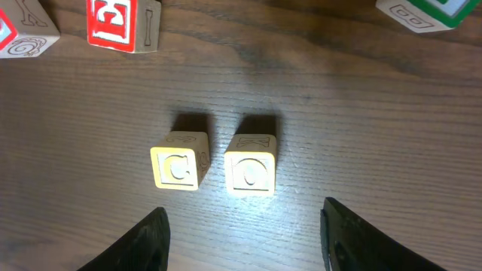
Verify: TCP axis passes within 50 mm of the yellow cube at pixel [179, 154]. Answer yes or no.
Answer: Yes
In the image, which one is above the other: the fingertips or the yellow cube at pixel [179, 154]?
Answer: In the image, the yellow cube at pixel [179, 154] is above the fingertips.
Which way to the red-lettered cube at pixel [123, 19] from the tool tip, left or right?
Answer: In the photo, the red-lettered cube at pixel [123, 19] is found to the left of the gripper.
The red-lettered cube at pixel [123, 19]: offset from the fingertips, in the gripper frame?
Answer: In the gripper's own frame, the offset from the fingertips to the red-lettered cube at pixel [123, 19] is 62 mm left, 73 mm up and 71 mm forward.
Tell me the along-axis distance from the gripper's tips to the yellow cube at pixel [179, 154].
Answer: The gripper's remaining advance to be level with the yellow cube at pixel [179, 154] is 61 mm.
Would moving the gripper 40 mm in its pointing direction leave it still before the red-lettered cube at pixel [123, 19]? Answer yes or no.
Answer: Yes
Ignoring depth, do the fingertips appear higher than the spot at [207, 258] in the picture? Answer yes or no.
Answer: Yes.
